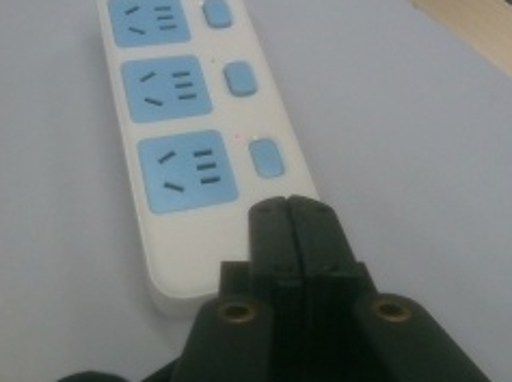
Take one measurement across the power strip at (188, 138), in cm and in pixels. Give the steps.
Physical size ≈ 6.9 cm
Edges: (126, 151), (287, 120)
Size in the image = sqrt((287 - 126)^2 + (151 - 120)^2) = 164 px
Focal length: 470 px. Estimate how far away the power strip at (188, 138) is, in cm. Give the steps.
Distance = focal length * physical size / size in the image = 470 * 6.9 / 164 = 19.8 cm
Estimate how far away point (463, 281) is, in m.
0.213
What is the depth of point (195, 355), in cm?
6.4
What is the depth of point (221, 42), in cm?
22.0
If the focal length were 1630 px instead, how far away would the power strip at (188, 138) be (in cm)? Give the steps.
Distance = focal length * physical size / size in the image = 1630 * 6.9 / 164 = 68.6 cm
